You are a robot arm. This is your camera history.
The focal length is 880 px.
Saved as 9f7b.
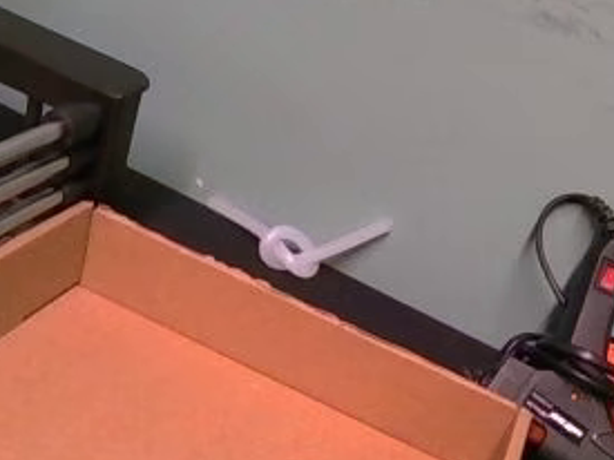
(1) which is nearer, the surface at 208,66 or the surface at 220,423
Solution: The surface at 220,423, by the look of it.
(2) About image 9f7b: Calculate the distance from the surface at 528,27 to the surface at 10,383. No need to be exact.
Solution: Around 25cm.
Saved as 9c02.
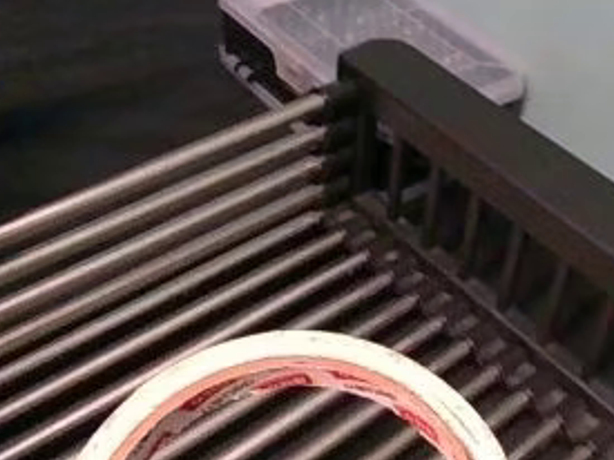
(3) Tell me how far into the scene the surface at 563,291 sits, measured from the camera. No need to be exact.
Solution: I'd say 32cm.
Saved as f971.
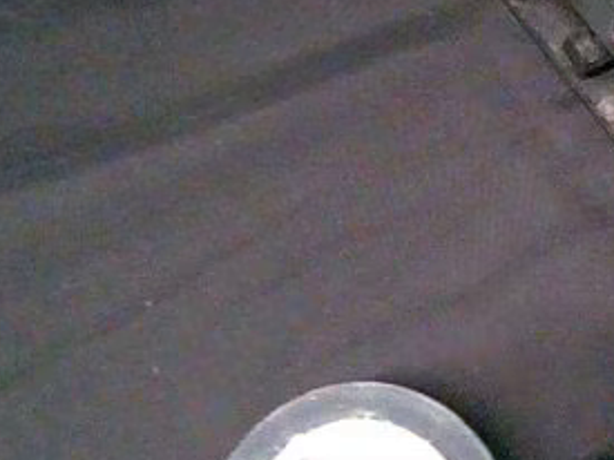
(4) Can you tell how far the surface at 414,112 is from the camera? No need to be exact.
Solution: Around 24cm.
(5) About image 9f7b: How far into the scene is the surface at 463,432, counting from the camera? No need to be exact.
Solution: I'd say 35cm.
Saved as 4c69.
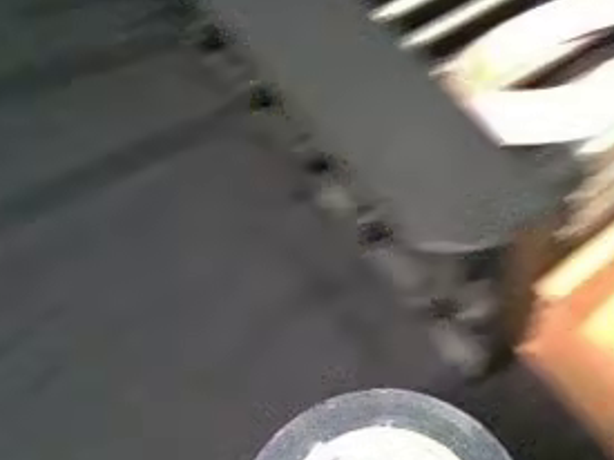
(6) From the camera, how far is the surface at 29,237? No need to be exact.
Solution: It's 29cm away.
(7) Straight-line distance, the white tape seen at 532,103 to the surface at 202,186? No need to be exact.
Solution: Somewhere around 11cm.
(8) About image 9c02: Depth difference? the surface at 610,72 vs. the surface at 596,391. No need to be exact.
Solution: It's 7cm deeper.
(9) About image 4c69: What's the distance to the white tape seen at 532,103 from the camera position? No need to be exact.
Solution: 24cm, roughly.
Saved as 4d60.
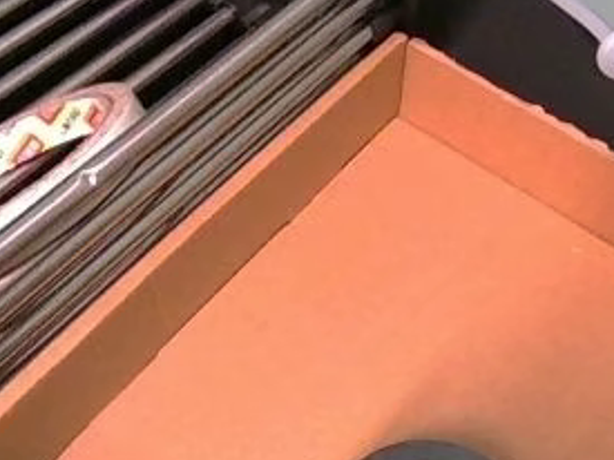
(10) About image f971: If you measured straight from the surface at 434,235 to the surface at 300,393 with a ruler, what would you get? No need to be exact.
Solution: 5cm or so.
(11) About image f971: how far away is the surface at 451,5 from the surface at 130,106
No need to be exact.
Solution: About 9cm.
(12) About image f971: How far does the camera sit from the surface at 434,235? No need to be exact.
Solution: That's 22cm.
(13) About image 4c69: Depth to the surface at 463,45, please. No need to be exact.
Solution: Its depth is about 31cm.
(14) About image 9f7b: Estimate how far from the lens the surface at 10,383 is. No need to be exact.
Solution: It's about 34cm away.
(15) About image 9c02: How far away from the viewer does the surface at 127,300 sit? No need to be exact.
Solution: It's roughly 37cm from the lens.
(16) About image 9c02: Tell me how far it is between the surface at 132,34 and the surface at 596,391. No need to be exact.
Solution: The distance is about 36cm.
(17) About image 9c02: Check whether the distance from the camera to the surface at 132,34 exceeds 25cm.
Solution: Yep.
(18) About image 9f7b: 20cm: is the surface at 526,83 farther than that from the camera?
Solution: Yep.
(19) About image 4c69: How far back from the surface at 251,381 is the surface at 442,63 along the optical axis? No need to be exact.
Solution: Just about 5cm.
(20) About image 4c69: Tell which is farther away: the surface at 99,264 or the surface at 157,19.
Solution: the surface at 157,19
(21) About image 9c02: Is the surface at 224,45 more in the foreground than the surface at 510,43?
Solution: Nope.
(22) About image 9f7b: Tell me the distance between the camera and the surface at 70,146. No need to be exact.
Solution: Somewhere near 36cm.
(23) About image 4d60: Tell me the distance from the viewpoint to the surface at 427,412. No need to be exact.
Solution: Its depth is about 27cm.
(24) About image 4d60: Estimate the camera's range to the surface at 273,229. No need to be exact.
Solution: The depth is 30cm.
